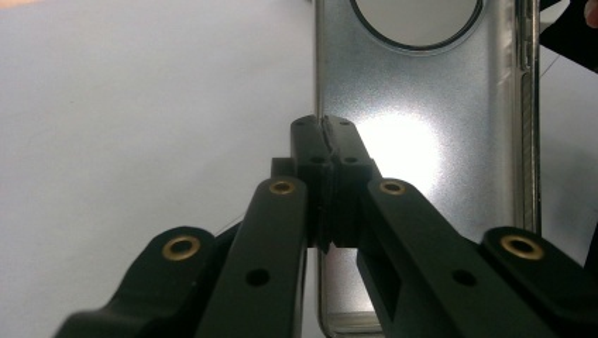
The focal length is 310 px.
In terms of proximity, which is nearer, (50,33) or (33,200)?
(33,200)

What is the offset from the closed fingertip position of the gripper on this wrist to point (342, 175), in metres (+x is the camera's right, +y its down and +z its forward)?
(0.007, 0.006, -0.023)

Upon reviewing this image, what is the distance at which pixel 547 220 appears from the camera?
25.4 cm

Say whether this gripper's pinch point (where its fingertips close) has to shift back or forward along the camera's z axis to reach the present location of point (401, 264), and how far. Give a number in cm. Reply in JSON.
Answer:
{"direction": "back", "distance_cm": 5.0}

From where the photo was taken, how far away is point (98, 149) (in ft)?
0.707

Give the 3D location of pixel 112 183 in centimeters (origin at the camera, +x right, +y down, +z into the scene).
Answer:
(-12.5, 1.0, 20.3)

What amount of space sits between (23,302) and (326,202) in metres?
0.178

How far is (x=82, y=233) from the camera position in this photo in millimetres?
183

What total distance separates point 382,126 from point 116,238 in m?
0.168

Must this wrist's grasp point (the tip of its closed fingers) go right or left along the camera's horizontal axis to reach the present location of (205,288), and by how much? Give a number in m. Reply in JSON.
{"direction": "left", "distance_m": 0.022}

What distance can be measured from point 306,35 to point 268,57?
0.208ft

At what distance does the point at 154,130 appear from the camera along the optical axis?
234 millimetres

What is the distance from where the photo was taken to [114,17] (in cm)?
30.0

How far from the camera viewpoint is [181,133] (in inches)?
9.32

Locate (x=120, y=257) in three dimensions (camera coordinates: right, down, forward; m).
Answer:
(-0.105, 0.052, 0.179)

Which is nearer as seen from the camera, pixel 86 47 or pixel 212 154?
pixel 212 154

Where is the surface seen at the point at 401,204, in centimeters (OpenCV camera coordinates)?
(2.4, 0.8, 7.2)

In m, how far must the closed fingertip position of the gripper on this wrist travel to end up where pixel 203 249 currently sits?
0.056

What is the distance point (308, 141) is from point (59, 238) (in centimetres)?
17.1

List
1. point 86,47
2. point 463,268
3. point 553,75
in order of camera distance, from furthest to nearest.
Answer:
point 553,75 > point 86,47 > point 463,268

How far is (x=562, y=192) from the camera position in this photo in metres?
0.277

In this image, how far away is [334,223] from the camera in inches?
3.39

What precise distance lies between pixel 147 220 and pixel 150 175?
34 mm

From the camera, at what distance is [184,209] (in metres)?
0.203

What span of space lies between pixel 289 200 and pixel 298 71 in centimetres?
25.4

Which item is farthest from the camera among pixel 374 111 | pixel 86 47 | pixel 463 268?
pixel 86 47

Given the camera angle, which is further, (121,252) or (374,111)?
(121,252)
